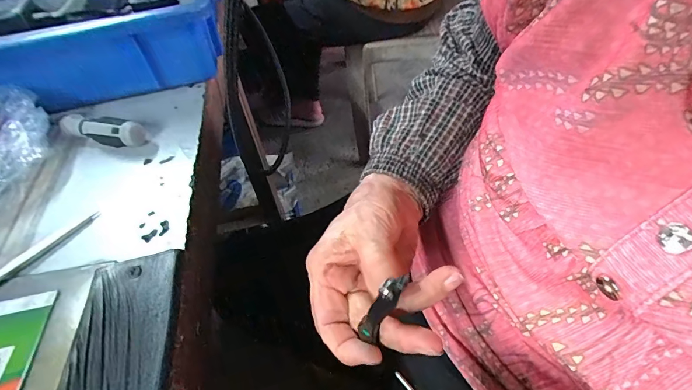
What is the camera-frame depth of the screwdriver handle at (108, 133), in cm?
32.2
